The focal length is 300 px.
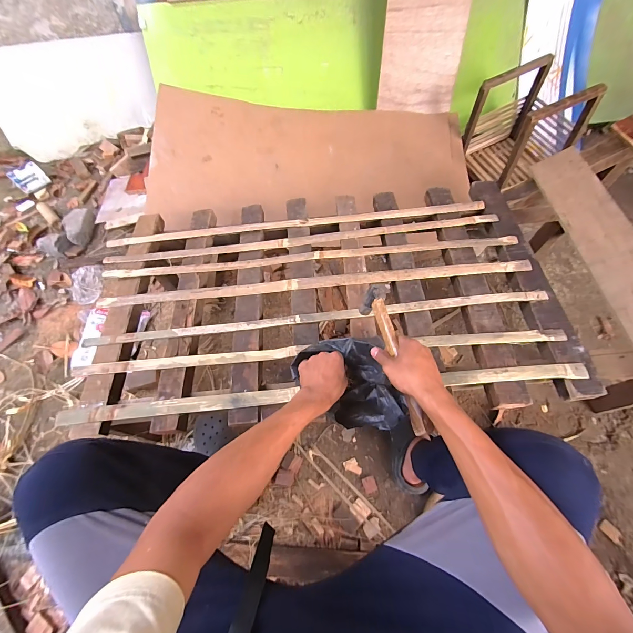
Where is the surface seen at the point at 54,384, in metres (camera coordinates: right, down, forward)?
(-0.884, 0.230, 1.019)

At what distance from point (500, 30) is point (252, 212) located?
1.28 m

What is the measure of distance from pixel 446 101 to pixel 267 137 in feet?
2.54

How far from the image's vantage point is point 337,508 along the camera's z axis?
792 mm

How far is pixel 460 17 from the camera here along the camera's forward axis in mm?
1134

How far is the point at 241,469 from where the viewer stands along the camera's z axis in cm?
35.3

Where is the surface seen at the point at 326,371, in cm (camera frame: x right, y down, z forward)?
(1.7, 9.4, 51.2)

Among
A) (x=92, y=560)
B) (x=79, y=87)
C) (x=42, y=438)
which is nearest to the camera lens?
(x=92, y=560)

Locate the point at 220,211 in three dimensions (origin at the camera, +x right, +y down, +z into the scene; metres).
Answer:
(-0.381, -0.417, 1.198)

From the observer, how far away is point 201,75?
1.30 meters

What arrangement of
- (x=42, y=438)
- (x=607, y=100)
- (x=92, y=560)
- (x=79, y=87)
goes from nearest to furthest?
(x=92, y=560), (x=42, y=438), (x=607, y=100), (x=79, y=87)

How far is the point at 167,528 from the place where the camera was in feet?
0.92

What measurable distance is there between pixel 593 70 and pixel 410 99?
776 mm

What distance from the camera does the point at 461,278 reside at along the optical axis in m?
0.71

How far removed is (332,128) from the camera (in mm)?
1283

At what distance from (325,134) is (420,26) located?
1.639 feet

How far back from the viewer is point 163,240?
2.954ft

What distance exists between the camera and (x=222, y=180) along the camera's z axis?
3.978 feet

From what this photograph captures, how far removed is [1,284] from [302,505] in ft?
4.82

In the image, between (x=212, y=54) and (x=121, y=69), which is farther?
(x=121, y=69)

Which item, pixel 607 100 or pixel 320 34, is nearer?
pixel 320 34

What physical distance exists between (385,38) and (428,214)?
85.1 cm

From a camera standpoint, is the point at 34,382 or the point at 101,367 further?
the point at 34,382
